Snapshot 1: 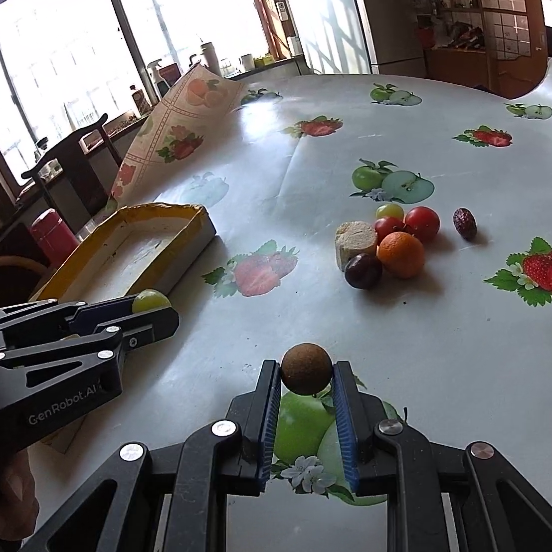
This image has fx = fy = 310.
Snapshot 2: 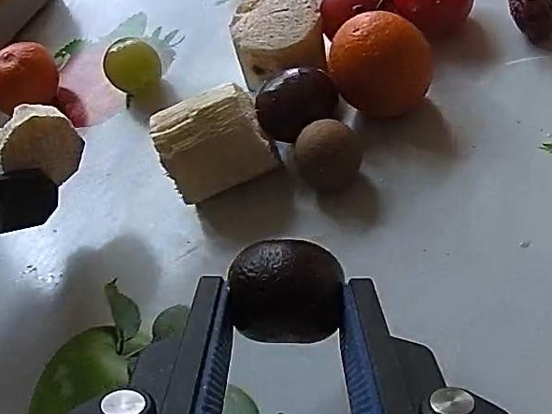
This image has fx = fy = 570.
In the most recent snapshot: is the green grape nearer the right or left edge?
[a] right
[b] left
[b]
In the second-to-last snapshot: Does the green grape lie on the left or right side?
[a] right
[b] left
[a]
